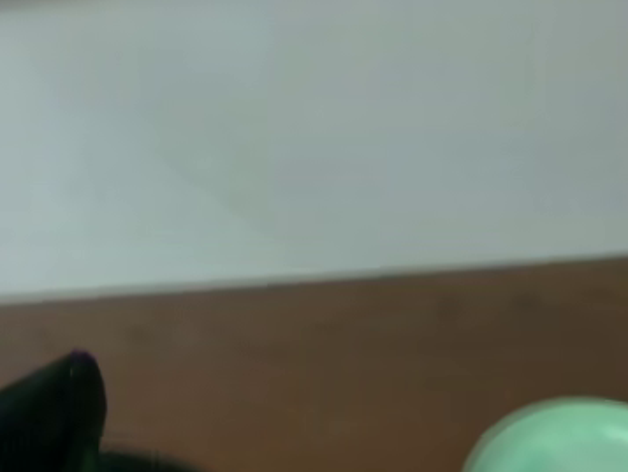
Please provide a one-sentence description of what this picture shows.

The picture is a blurred close view of a brown surface below a pale, plain area, with a dark gripper part at the lower left and a rounded mint-green object partly visible at the lower right.

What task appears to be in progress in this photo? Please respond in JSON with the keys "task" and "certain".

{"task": "unclear; no object is visibly being grasped or moved", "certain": false}

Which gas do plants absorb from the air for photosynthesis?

Carbon dioxide

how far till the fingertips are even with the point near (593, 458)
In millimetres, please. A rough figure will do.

208 millimeters.

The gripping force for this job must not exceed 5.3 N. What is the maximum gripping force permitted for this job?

The maximum permitted gripping force is 5.3 N.

